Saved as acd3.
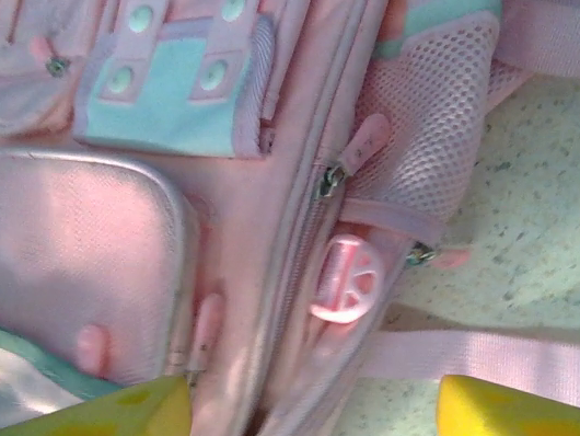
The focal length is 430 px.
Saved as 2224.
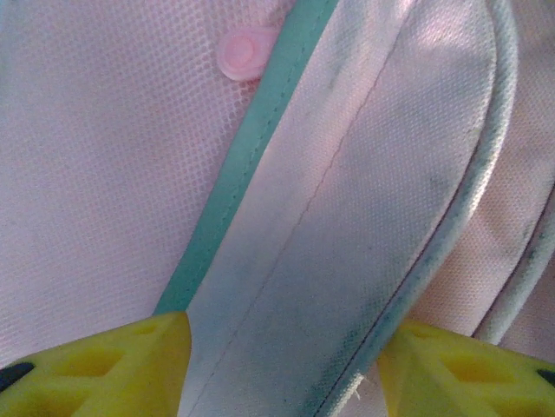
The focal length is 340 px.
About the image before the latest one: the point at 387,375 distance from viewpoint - 8.1 in
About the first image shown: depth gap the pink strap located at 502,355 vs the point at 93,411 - 4.4 in
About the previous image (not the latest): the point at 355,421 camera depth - 8.2 in
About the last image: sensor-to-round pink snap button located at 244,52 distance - 3.4 in
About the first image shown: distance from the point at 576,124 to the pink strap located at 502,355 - 4.3 in
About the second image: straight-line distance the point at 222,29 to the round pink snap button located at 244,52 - 0.3 in
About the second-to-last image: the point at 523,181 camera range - 7.6 in
